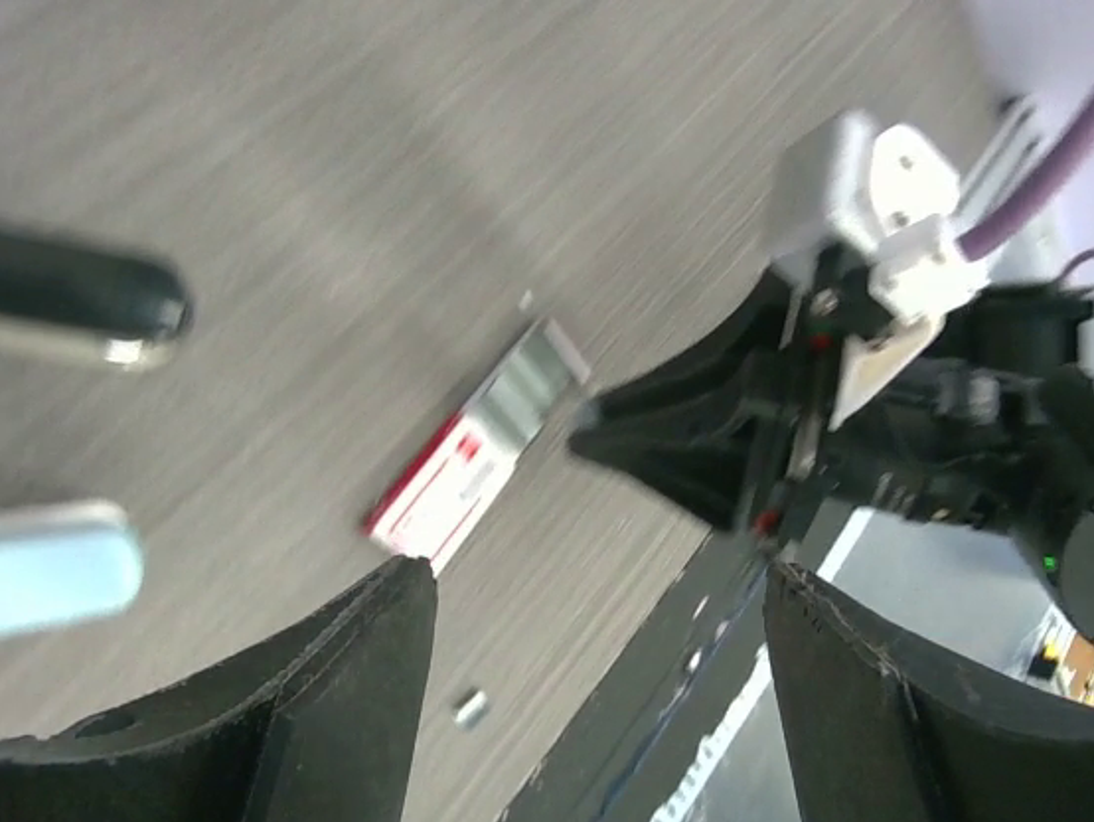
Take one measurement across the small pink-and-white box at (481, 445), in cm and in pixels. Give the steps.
Actual span ~ 4.0 cm
Edge pixels: (447, 419), (513, 469)
Span in the image = sqrt((513 - 447)**2 + (469 - 419)**2) = 83 px
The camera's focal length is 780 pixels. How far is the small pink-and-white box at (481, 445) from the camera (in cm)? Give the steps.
Depth = focal length * actual span / span in the image = 780 * 4.0 / 83 = 37.6 cm
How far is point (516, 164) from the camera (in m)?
0.373
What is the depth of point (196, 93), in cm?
28.2
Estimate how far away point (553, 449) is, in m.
0.403
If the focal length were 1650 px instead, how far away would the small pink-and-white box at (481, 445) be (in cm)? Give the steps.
Depth = focal length * actual span / span in the image = 1650 * 4.0 / 83 = 79.5 cm
